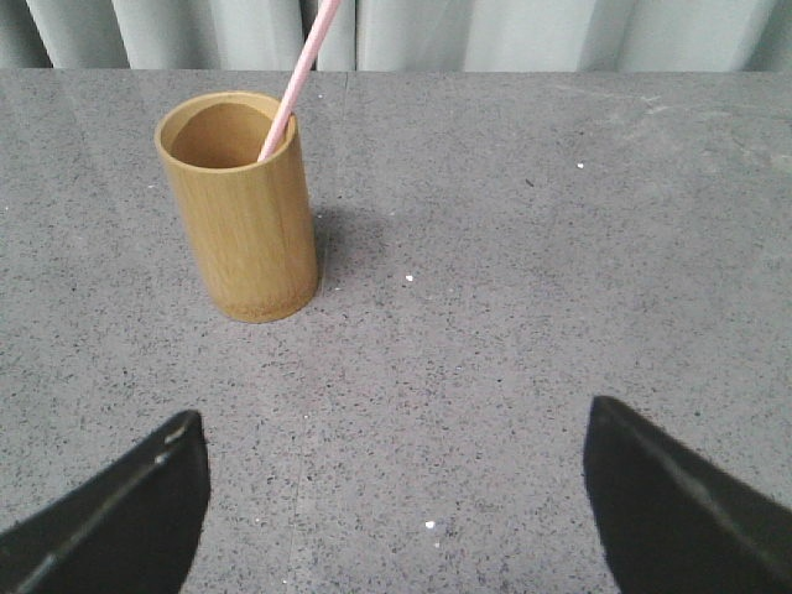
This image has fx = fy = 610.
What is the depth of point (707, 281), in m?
0.44
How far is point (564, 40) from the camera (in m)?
0.63
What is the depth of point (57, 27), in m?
0.63
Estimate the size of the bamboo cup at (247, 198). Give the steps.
Real size ≈ 14.5 cm
Edges: (213, 94), (286, 315)
Apparent size = √((286 - 213)² + (315 - 94)²) = 233 px
